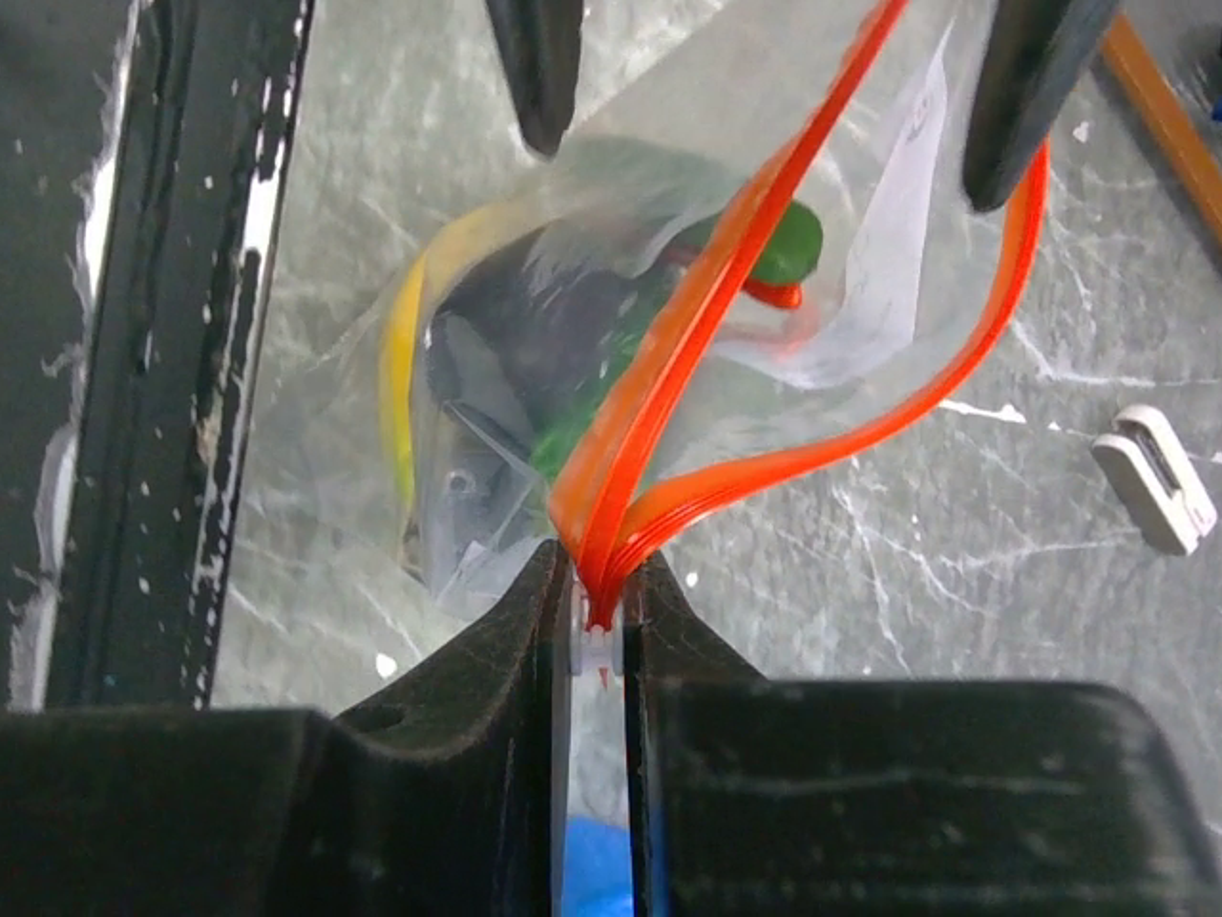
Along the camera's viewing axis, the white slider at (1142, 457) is 516 millimeters out.
